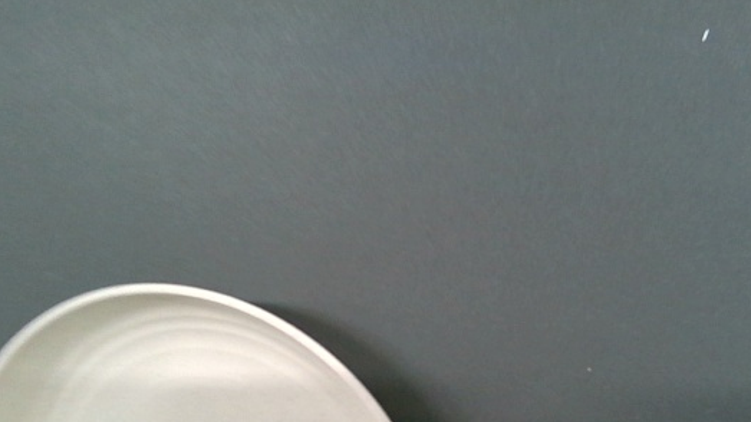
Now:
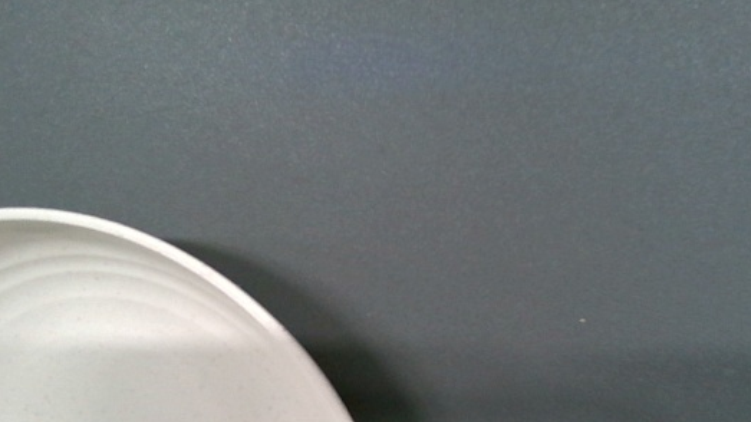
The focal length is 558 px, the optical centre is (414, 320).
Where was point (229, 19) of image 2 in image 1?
[309, 135]
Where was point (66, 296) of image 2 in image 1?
[174, 347]
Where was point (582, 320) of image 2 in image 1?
[589, 369]
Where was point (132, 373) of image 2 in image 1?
[224, 409]
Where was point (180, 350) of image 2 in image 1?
[264, 391]
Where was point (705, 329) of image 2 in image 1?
[689, 376]
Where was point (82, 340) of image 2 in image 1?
[185, 383]
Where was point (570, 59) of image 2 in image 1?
[576, 167]
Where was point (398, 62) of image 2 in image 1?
[441, 168]
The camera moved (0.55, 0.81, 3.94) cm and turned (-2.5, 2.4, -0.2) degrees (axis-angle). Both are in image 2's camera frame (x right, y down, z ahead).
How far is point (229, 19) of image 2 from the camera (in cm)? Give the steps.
Match in image 1: (309, 135)
Lens distortion: small
With the camera's turn undone = (309, 135) rotated by (2.5, -2.4, 0.2) degrees = (283, 105)
Shift in y = 105 − 19 = 86 px
Pixels from centre = 105 − 320 = -215 px
Depth = (focal length × move down − pixels from centre × move ahead) / shift = (558 × 0.81 − (-215) × 3.94) / 86 = (451.98 − (-847.1)) / 86 = 1299.08 / 86 = 15.1 cm
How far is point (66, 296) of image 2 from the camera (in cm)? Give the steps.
Match in image 1: (174, 347)
Lens distortion: small
With the camera's turn undone = (174, 347) rotated by (2.5, -2.4, 0.2) degrees = (146, 322)
Shift in x = 146 − 66 = 80 px
Pixels from centre = 146 − 414 = -268 px
Depth = (focal length × move right − pixels from centre × move ahead) / shift = (558 × 0.55 − (-268) × 3.94) / 80 = (306.9 − (-1055.92)) / 80 = 1362.82 / 80 = 17.0 cm
